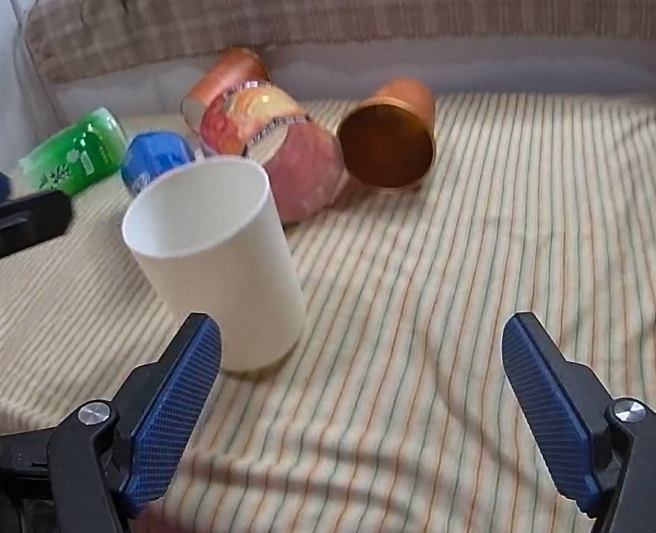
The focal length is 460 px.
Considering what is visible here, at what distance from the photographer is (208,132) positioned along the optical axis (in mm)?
323

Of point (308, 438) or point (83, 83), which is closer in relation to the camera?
point (308, 438)

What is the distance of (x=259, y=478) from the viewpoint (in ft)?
0.64

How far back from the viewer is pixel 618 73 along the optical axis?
0.36m

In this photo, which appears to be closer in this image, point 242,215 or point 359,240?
point 242,215

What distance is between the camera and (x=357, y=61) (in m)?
0.44

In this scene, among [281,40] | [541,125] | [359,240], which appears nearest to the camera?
[359,240]

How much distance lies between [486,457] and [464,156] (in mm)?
241

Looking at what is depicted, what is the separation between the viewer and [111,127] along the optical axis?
42.0cm

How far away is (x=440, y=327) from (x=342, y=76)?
325 millimetres

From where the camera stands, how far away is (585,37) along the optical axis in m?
0.35

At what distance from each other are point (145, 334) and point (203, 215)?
0.317 ft

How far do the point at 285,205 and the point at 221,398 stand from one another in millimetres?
138

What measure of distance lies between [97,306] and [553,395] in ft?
1.01

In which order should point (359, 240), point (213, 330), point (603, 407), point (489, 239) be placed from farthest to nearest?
1. point (359, 240)
2. point (489, 239)
3. point (213, 330)
4. point (603, 407)

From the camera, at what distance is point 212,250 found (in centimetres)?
18.4

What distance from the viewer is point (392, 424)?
0.21 metres

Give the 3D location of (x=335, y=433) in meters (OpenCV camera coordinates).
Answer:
(0.002, 0.079, 0.208)

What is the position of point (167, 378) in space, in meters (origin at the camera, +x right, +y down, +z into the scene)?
(-0.033, 0.024, 0.091)

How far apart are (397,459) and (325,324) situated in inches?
3.66

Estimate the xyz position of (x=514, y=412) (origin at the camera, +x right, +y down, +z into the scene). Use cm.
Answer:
(8.6, 7.2, 19.8)

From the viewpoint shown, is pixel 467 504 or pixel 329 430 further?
pixel 329 430

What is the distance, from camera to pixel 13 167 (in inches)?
23.04
